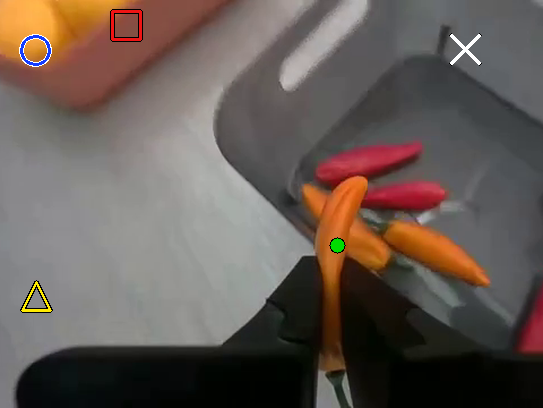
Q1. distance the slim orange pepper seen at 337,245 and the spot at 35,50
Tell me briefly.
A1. Straight line: 0.235 m.

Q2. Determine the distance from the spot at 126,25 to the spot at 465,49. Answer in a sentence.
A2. My estimate is 0.194 m.

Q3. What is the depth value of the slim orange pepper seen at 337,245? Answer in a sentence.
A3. That's 0.101 m.

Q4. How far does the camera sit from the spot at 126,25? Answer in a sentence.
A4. It's 0.227 m away.

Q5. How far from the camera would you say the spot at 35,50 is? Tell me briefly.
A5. Somewhere near 0.234 m.

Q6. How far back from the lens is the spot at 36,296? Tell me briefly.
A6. Depth: 0.240 m.

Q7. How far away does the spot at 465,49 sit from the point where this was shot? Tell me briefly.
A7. 0.181 m or so.

